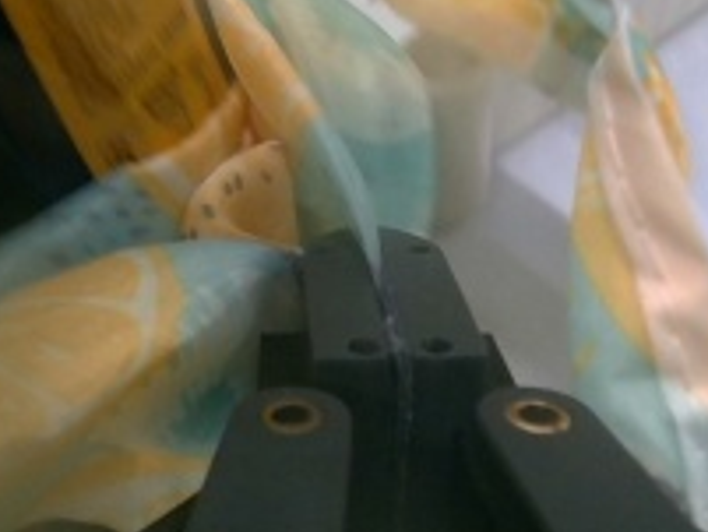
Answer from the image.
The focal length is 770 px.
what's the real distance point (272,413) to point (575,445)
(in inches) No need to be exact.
About 1 inch, straight-line.

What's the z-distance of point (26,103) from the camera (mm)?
80 millimeters, roughly.

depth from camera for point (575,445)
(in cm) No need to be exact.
The camera is 7 centimeters from point (575,445).

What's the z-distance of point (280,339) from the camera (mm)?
The depth is 87 millimeters.

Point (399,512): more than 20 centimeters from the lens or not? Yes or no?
No.

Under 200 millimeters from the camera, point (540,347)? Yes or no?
Yes.

